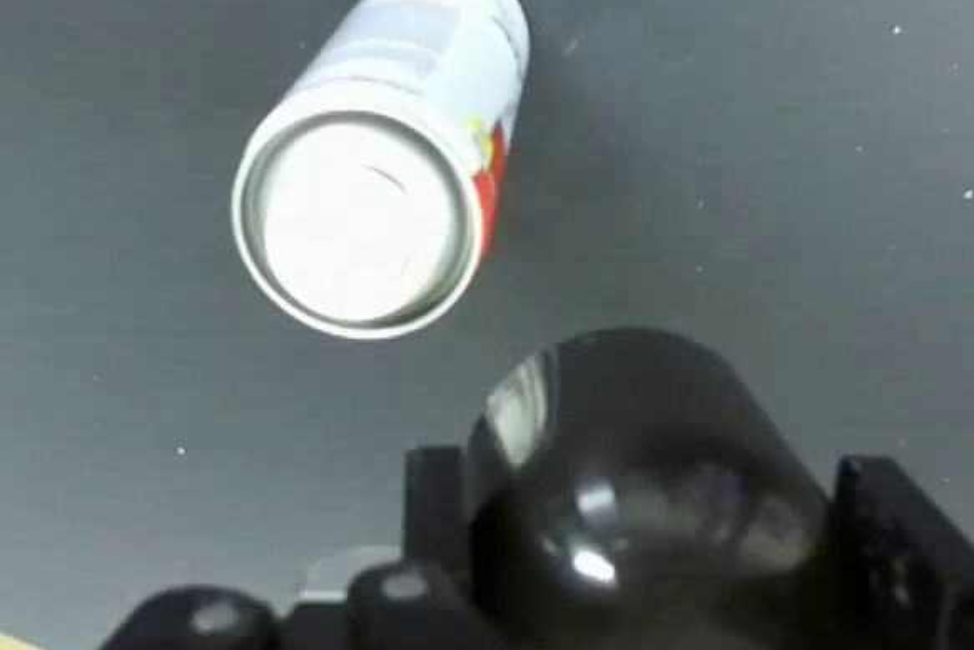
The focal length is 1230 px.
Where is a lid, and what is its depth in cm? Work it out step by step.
Position in the image: (350, 213)
Edges: (313, 122), (398, 316)
Span in the image = sqrt((398 - 313)^2 + (316 - 122)^2) = 212 px
Physical span: about 4.2 cm
Distance = focal length * physical span / span in the image = 1230 * 4.2 / 212 = 24.4 cm
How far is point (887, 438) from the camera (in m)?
0.42
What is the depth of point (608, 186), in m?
0.39
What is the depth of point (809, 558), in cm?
15.1
